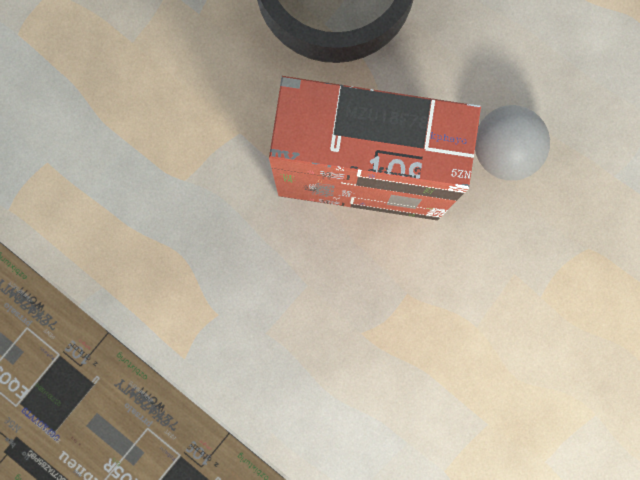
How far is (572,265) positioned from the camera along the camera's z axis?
3.031ft

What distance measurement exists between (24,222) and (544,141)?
0.301 meters

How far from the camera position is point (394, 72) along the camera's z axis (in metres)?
0.931

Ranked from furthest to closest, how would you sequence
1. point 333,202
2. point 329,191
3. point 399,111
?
1. point 333,202
2. point 329,191
3. point 399,111

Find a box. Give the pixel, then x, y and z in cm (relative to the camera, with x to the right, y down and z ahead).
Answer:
(371, 148), at (2.4, -4.2, 73.5)

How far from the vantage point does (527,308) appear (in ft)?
3.025

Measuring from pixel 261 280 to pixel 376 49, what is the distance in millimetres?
149

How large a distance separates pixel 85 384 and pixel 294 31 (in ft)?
2.990

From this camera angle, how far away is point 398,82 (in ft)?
3.053

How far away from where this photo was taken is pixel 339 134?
0.735 m

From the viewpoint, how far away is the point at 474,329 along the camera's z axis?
92.1 centimetres

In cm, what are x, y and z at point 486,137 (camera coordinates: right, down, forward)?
(9.3, -5.7, 89.3)

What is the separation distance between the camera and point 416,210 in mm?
882

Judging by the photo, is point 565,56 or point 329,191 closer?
point 329,191

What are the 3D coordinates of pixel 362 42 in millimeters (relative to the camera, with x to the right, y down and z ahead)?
(23, -109, 884)

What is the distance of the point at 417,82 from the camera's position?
3.053ft

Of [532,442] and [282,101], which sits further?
[532,442]

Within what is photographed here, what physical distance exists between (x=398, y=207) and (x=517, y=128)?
0.262 feet
